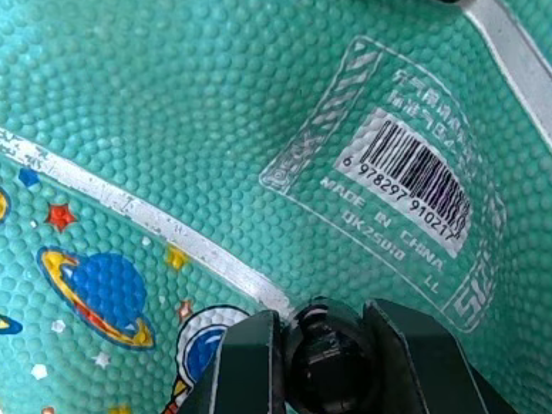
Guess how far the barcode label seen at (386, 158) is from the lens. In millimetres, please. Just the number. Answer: 102
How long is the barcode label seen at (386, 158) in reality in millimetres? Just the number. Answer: 26
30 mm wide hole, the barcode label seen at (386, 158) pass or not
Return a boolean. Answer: True
